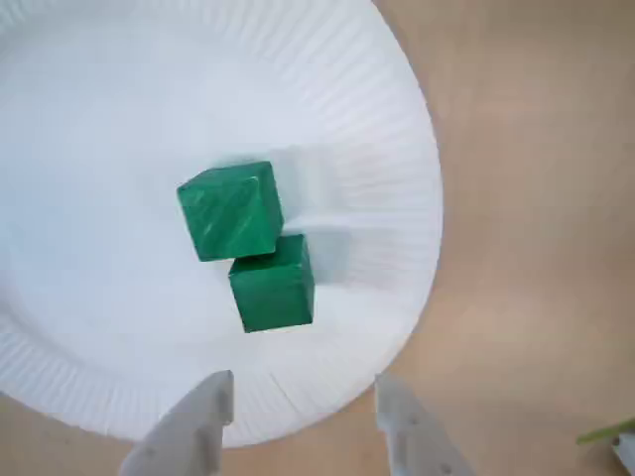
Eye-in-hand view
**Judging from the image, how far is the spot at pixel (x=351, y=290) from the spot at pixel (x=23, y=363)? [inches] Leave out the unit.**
6.5

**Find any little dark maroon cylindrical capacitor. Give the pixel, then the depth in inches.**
not in the image

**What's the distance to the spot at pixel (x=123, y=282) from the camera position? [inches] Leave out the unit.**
6.1

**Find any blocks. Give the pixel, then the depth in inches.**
(x=230, y=210), 4.5 inches

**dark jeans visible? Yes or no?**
no

